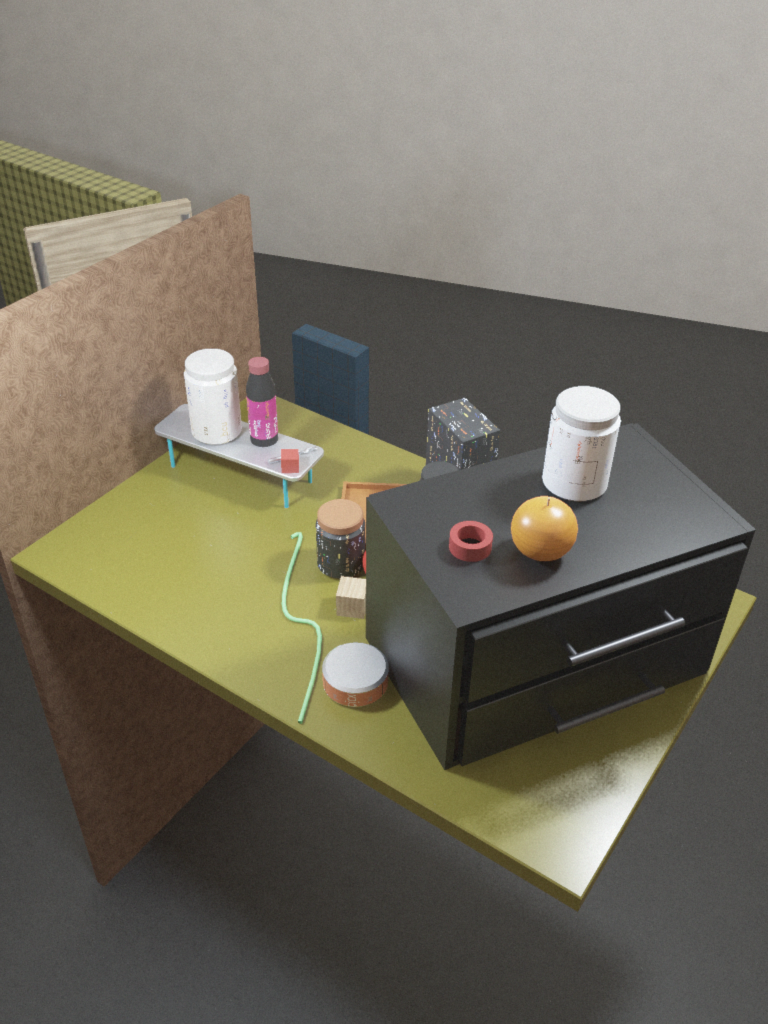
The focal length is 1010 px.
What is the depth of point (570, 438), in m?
1.157
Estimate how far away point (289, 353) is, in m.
3.656
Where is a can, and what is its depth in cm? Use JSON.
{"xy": [355, 674], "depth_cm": 127.6}
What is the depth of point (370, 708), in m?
1.279
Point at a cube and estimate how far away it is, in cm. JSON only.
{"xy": [351, 598], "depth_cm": 137.8}
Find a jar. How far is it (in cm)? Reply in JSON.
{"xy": [581, 443], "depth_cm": 115.5}
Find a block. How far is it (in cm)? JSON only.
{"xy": [290, 460], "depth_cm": 152.0}
